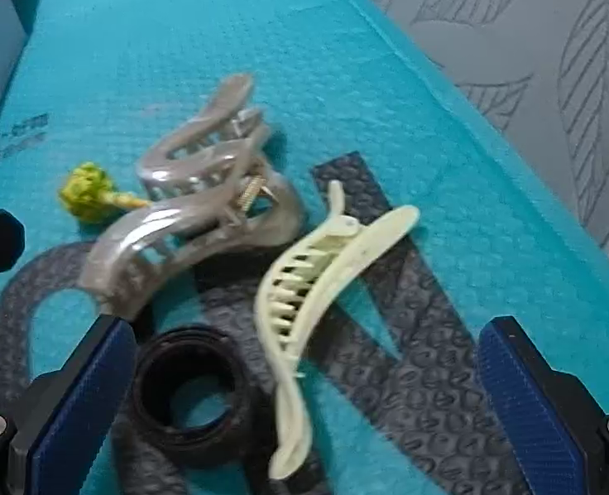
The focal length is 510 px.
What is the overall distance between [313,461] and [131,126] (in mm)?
202

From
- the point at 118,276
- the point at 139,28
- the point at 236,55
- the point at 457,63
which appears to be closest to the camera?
the point at 118,276

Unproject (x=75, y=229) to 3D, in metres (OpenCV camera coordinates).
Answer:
(-0.108, -0.006, 0.225)

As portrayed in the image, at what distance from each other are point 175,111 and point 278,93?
5.8cm

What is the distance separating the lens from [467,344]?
16.3 cm

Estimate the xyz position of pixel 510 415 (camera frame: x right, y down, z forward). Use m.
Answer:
(0.043, 0.036, 0.097)

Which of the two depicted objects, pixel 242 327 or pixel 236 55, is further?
pixel 236 55

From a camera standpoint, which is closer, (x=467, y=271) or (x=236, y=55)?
(x=467, y=271)

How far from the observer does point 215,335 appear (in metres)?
0.15

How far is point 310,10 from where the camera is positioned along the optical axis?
310 mm

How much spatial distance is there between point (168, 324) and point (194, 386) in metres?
0.03

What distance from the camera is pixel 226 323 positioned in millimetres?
187

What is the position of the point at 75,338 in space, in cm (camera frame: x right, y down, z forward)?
(-9.2, 3.9, 18.9)

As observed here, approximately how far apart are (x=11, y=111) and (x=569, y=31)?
387mm

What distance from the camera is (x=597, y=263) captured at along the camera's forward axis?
165 millimetres

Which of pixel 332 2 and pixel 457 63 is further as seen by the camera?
pixel 457 63

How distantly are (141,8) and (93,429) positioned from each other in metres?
0.36

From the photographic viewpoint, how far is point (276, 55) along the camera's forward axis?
0.28 metres

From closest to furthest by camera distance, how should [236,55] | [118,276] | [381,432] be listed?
[381,432], [118,276], [236,55]

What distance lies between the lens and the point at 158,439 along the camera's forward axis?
0.445 ft

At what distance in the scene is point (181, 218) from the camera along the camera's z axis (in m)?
0.18

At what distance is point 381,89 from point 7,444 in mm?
231

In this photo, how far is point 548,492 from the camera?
0.251 feet
